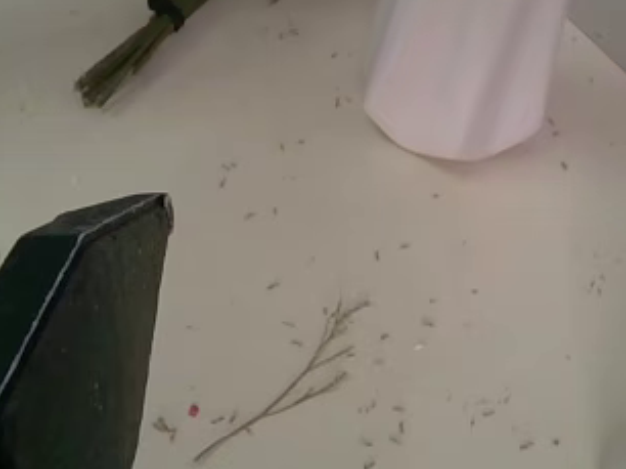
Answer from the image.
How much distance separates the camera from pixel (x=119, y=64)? Around 12.2in.
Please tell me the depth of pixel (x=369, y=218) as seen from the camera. 11.5in.
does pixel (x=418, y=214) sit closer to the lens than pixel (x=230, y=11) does Yep
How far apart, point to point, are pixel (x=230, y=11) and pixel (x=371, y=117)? Roughly 3.5in in a straight line.
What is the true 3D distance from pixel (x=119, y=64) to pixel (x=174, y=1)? Estimated: 1.5in.
